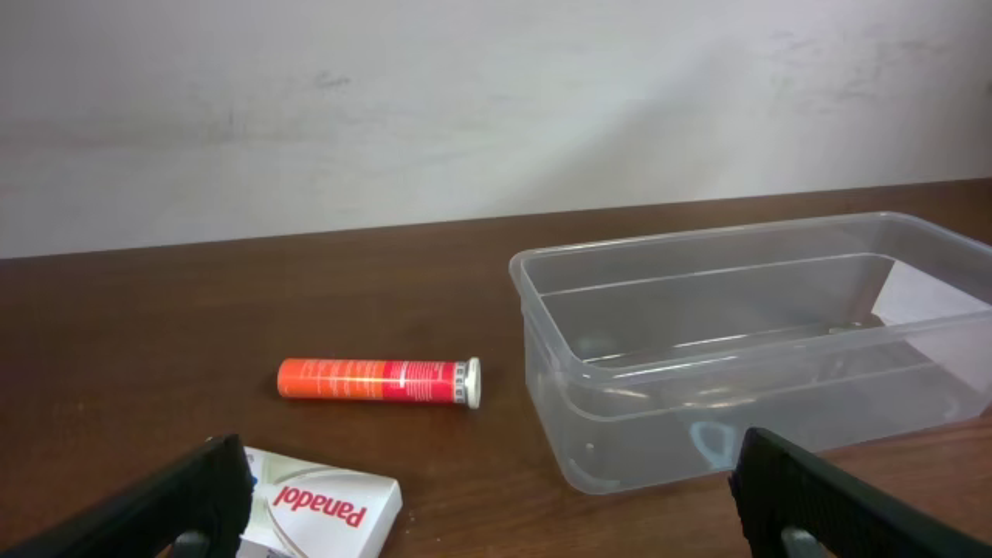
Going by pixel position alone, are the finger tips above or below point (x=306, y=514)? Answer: above
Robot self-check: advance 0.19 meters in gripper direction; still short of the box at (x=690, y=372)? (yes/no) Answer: no
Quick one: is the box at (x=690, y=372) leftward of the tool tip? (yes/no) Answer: no
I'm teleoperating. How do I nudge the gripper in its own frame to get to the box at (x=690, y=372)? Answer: 0.095 meters to the right, 0.077 meters down, 0.131 meters forward
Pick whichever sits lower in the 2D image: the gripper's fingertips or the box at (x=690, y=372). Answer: the gripper's fingertips
